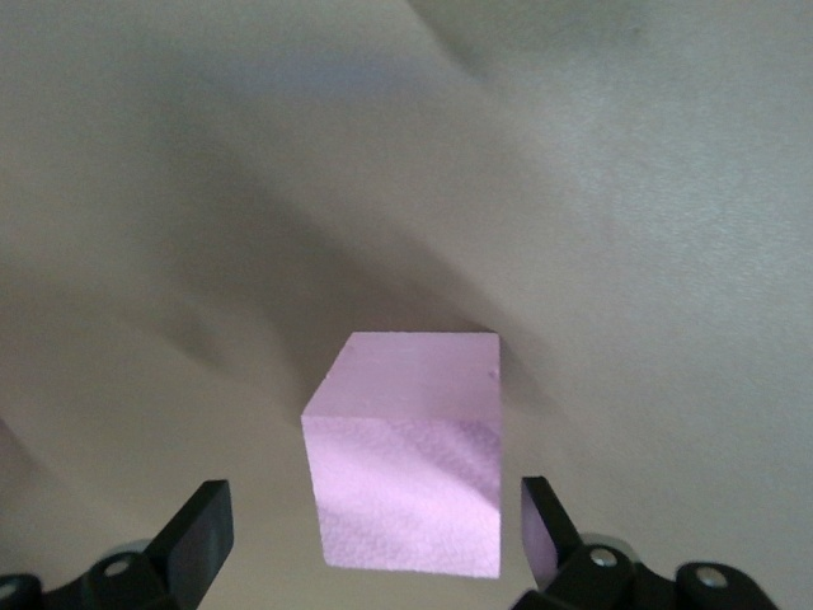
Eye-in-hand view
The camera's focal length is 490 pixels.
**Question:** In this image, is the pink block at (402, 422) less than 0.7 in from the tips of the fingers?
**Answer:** no

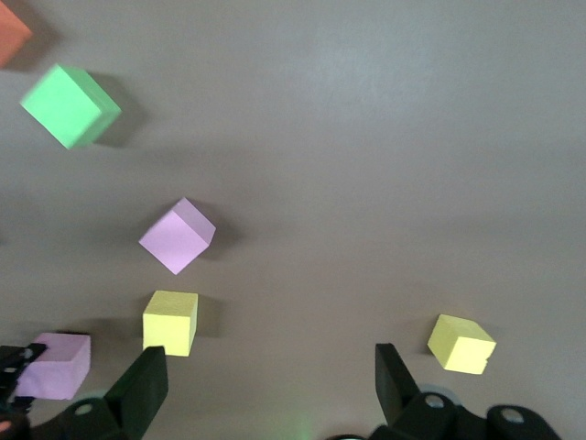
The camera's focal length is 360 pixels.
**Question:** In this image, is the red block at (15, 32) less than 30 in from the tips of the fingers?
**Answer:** yes

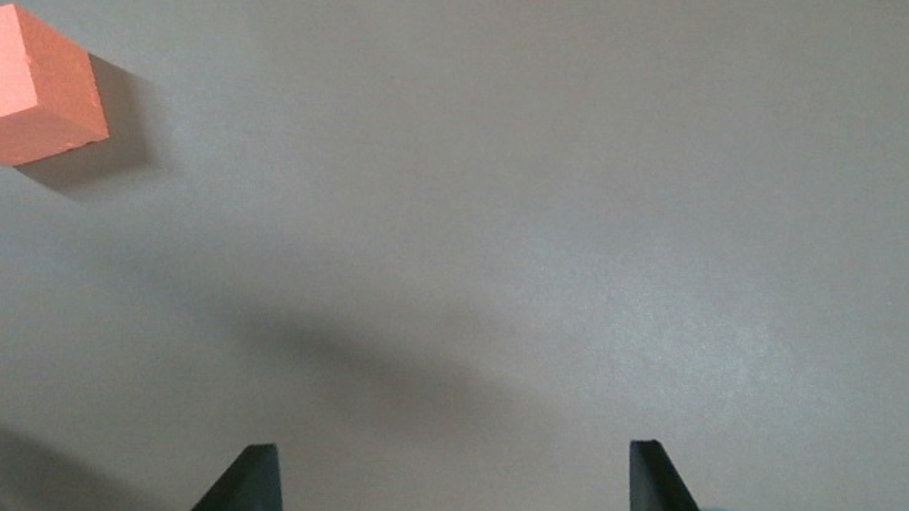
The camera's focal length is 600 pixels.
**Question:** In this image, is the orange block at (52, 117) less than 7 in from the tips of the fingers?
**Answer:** no

